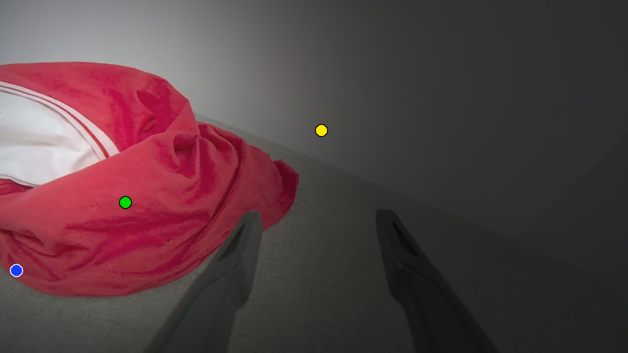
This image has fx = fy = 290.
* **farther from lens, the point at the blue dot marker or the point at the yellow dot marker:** the point at the yellow dot marker
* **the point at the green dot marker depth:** 17.9 cm
